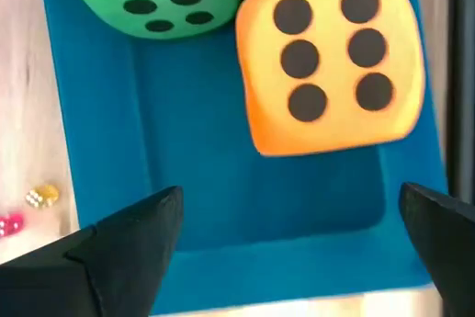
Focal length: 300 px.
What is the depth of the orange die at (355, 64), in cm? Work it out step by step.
Physical span ≈ 7.8 cm
Edges: (242, 73), (423, 59)
Span in pixels = sqrt((423 - 242)^2 + (73 - 59)^2) = 182 px
Distance from the camera = focal length * physical span / span in pixels = 300 * 7.8 / 182 = 12.9 cm
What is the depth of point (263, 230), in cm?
21.5
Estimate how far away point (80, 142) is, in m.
0.163
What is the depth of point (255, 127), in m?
0.135
